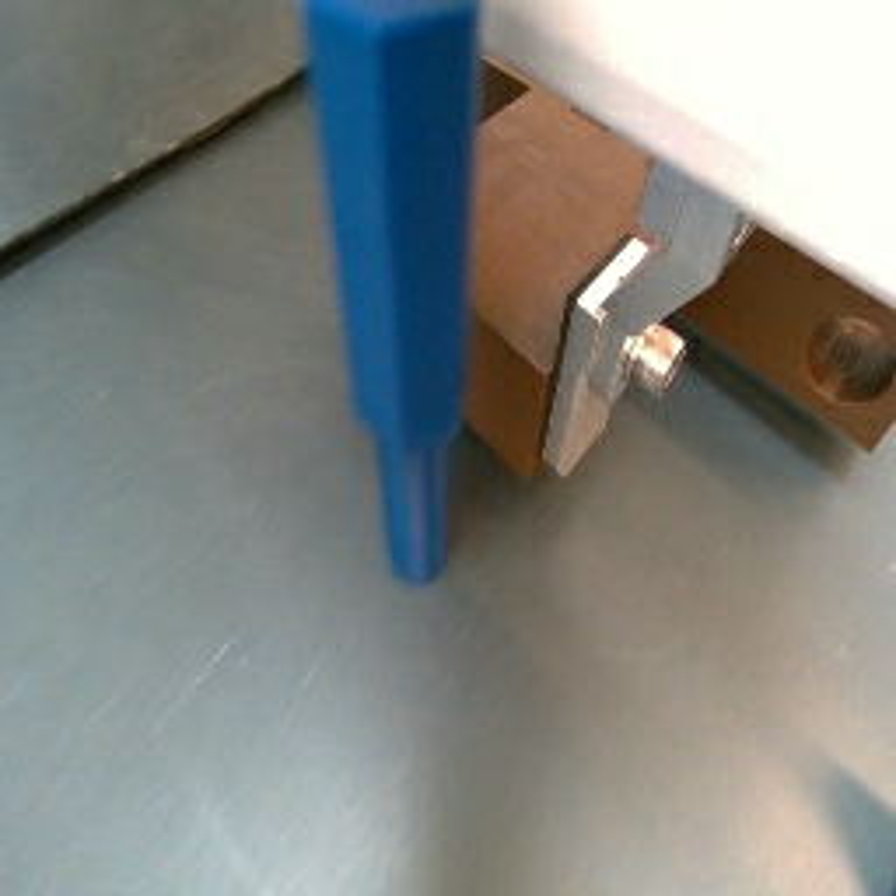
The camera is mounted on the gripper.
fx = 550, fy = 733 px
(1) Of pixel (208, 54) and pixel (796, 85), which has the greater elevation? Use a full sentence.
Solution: Of pixel (208, 54) and pixel (796, 85), pixel (796, 85) is higher.
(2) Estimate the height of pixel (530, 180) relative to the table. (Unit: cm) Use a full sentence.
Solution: Pixel (530, 180) is 3.6 cm above the table.
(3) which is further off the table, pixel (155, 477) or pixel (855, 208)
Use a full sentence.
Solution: The one that's higher is pixel (855, 208).
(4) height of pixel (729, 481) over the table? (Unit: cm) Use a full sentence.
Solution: Measured up from the table, pixel (729, 481) is at 0.0 cm.
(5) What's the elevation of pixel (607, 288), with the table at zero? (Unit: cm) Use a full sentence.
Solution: Relative to the table, the height of pixel (607, 288) is 5.2 cm.
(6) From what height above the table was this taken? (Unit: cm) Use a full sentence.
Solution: The lens's height over the table is 12.4 cm.
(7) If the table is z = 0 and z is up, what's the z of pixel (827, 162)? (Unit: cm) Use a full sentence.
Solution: Pixel (827, 162) is 9.2 cm above the table.
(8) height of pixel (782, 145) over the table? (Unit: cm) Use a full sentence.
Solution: Pixel (782, 145) is 9.1 cm above the table.
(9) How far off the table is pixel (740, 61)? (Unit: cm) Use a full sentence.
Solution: Relative to the table, the height of pixel (740, 61) is 9.6 cm.
